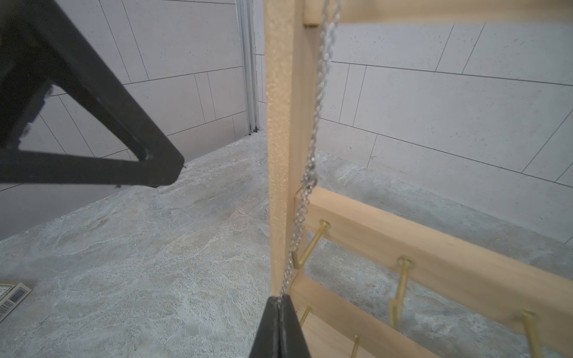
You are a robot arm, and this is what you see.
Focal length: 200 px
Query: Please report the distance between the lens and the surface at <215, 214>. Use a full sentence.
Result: From the viewpoint of this photo, the surface at <215, 214> is 37.4 cm away.
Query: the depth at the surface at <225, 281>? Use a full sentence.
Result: Seen from the camera, the surface at <225, 281> lies at a depth of 27.4 cm.
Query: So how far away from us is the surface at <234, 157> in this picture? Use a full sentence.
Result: The surface at <234, 157> lies at roughly 53.7 cm from the camera.
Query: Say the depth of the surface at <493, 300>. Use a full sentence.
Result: The z-distance from the camera to the surface at <493, 300> is 7.8 cm.
